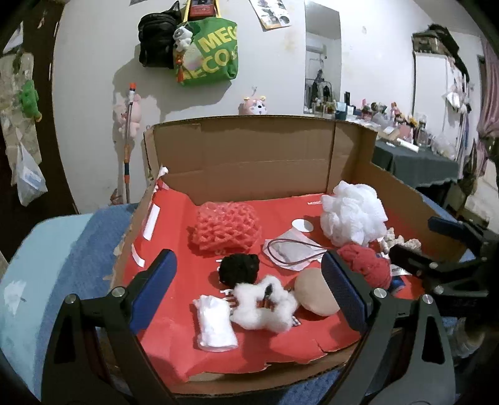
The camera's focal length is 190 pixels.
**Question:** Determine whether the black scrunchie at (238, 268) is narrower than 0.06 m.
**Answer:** Yes

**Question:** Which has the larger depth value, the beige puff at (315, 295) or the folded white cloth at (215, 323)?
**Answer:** The farther one is the beige puff.

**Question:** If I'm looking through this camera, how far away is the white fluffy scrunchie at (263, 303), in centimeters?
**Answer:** It's about 15.5 cm away.

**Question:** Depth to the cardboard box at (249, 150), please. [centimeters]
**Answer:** About 27.6 cm.

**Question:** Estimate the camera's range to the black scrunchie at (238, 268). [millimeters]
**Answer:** The depth is 166 mm.

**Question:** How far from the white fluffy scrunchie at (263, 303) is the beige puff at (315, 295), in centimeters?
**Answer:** 4.7 cm or so.

